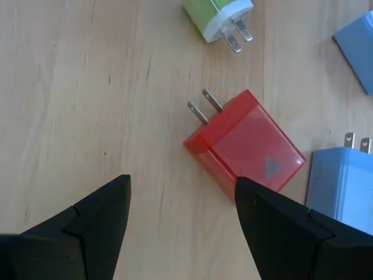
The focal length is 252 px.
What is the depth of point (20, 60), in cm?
15.1
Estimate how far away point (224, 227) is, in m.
0.16
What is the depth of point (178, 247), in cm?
15.2
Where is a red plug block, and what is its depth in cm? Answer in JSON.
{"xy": [245, 144], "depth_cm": 13.8}
